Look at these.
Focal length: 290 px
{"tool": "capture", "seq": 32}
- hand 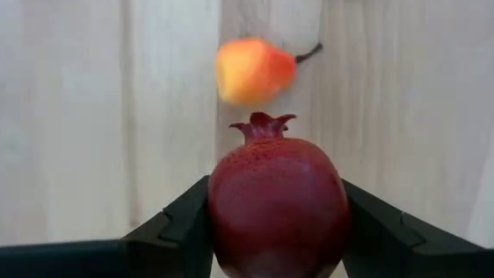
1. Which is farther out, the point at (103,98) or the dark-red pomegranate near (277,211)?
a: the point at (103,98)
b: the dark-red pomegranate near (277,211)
a
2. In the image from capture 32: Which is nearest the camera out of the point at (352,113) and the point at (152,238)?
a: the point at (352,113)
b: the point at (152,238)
b
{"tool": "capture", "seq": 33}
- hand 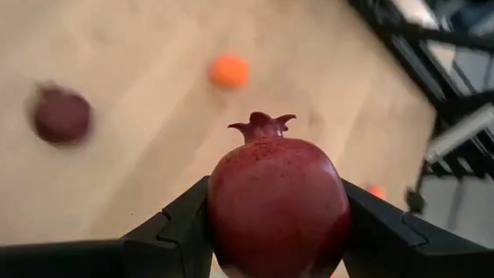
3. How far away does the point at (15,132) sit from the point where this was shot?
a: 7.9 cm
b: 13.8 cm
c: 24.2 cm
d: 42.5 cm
c
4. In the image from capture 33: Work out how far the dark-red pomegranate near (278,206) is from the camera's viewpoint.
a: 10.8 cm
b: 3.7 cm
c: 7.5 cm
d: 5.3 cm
c
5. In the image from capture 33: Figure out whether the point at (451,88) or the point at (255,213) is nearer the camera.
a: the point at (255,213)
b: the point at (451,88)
a
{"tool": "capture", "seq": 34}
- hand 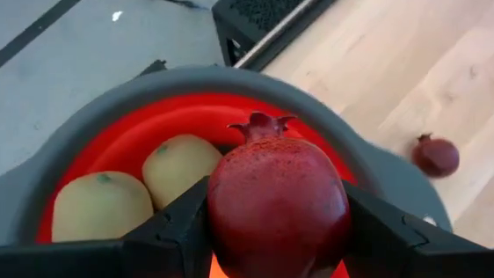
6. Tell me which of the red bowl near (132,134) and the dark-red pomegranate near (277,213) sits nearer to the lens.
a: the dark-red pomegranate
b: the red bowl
a
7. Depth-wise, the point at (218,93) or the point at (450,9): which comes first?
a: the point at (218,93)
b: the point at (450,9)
a
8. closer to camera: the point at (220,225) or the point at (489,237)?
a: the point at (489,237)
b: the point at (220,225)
b
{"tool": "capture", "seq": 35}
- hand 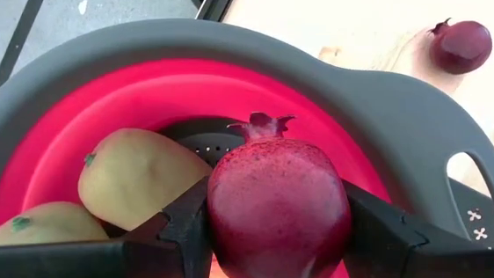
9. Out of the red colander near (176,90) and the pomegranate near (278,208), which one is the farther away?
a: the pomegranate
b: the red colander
b
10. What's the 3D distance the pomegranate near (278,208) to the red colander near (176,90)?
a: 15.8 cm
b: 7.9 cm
b
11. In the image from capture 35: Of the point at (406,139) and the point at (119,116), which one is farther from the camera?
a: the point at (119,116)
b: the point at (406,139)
a
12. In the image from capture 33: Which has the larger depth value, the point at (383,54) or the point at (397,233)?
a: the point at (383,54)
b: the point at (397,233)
a
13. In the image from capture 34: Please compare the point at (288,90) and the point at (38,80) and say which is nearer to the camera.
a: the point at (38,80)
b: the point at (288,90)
b
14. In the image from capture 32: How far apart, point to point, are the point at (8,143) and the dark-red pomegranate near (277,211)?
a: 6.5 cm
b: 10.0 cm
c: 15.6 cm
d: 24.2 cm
c
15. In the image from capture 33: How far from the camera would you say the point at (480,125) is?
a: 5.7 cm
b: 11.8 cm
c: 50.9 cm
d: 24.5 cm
c
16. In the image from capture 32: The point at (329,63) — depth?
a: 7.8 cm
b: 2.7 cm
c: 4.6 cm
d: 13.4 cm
d
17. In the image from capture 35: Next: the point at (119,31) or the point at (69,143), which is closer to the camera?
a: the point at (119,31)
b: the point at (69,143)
a
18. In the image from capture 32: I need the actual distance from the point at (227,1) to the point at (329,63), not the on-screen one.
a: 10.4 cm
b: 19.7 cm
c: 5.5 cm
c
